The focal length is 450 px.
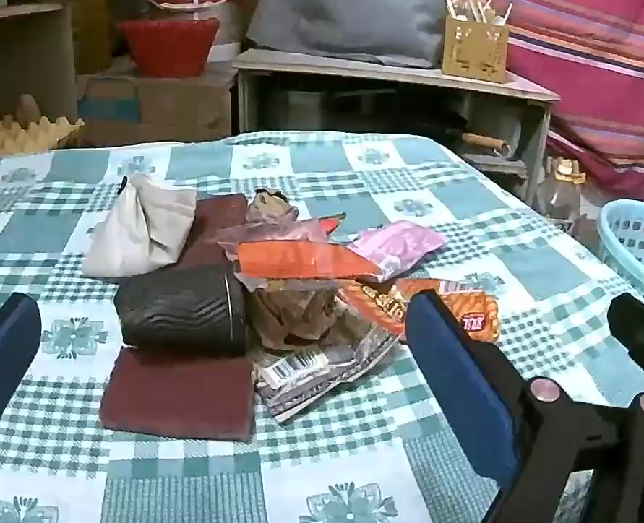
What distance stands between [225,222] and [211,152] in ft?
0.848

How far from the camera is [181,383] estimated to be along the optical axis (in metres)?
0.245

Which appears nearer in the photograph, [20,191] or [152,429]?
[152,429]

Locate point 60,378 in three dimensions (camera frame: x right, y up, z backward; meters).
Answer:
(-0.159, -0.082, -0.243)

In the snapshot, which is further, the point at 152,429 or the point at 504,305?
the point at 504,305

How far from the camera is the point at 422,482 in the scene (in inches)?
8.67

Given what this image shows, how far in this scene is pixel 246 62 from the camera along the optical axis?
2.967 ft

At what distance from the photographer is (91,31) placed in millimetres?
858

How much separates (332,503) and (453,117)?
3.475ft

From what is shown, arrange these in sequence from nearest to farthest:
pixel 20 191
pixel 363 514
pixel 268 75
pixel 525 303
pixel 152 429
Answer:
pixel 363 514 → pixel 152 429 → pixel 525 303 → pixel 20 191 → pixel 268 75

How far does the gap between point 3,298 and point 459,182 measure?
1.719 feet

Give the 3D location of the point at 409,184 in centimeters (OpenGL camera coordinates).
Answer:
(11.2, 9.3, -55.2)

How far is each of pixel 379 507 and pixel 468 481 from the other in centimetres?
5.3

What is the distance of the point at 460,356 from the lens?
96 millimetres

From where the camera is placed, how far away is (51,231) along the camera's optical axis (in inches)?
14.97

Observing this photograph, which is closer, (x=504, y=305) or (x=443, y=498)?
(x=443, y=498)

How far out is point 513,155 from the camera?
104.5cm

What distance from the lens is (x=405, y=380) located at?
0.283 m

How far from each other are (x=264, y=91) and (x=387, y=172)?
582 mm

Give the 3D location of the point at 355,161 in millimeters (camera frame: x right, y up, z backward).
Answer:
(47, 134, -599)

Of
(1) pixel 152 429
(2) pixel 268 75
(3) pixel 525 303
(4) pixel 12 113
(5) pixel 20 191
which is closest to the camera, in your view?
(1) pixel 152 429

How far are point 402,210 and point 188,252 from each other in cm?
25.1

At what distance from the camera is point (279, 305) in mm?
262
